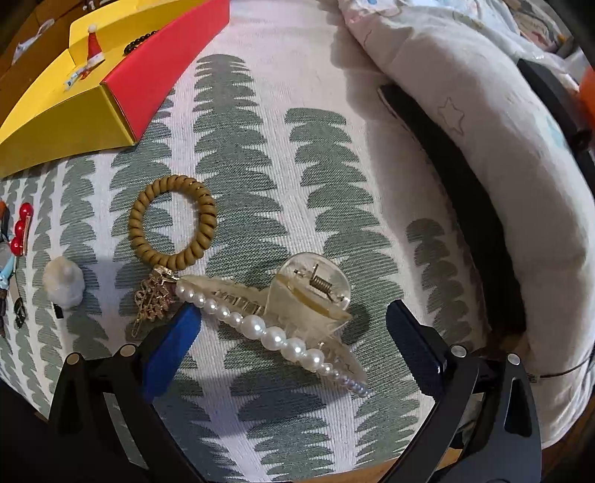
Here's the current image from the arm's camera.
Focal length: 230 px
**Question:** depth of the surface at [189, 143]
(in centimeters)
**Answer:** 13.3 cm

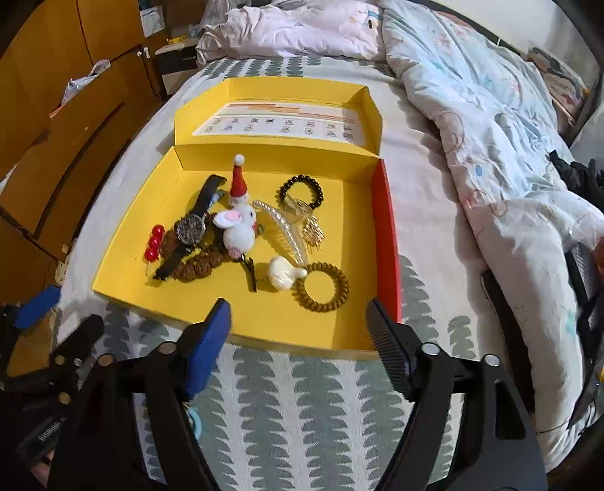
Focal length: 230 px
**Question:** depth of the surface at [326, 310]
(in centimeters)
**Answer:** 23.1 cm

